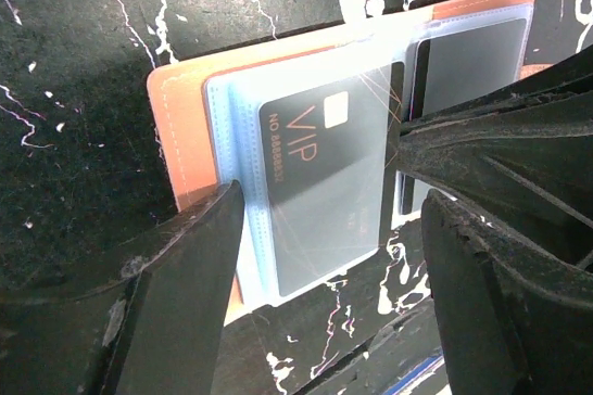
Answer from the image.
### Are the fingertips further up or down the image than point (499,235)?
In the image, the fingertips appear further up.

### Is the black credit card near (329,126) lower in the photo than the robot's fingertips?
No.

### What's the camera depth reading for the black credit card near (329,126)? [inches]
Depth: 6.1 in.

